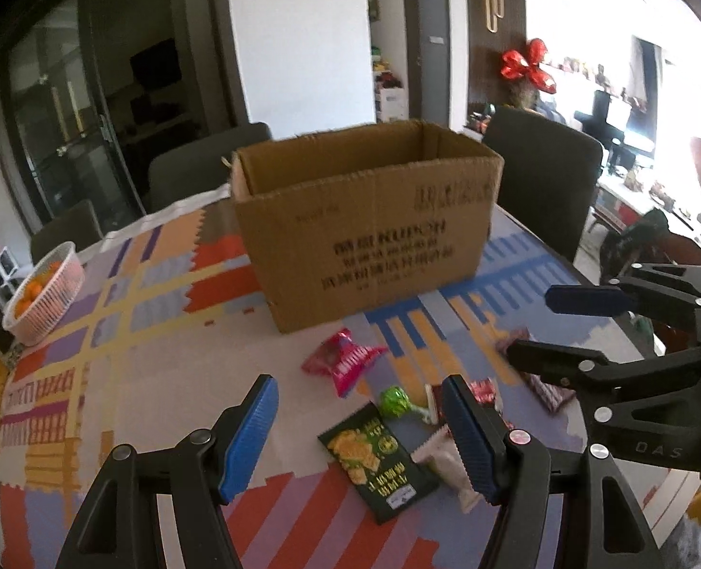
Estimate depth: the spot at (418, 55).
Approx. 2.60 meters.
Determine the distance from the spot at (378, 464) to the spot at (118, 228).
Approx. 1.87 meters.
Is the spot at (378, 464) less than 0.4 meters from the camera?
Yes.
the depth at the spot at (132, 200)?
Approx. 1.25 meters.
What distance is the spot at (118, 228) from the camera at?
Approx. 1.33 meters.
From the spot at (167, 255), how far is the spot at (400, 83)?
Approx. 3.62 meters.
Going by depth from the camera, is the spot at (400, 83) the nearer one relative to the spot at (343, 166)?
No.
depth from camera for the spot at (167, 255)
Approx. 0.44 meters.
